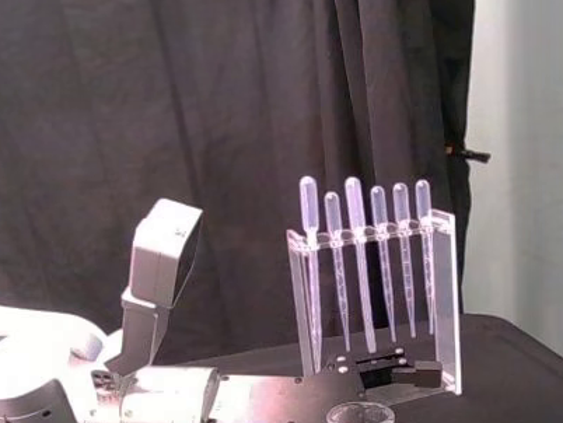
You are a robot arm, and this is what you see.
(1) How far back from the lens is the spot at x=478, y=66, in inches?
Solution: 52.0
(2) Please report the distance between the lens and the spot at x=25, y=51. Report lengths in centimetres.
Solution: 122.6
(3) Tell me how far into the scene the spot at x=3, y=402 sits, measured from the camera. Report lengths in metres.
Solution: 0.332
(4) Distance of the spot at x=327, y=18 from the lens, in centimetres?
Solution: 100.7
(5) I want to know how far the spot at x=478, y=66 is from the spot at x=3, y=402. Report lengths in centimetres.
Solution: 126.7
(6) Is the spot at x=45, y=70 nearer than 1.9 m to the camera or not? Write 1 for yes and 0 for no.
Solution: 1
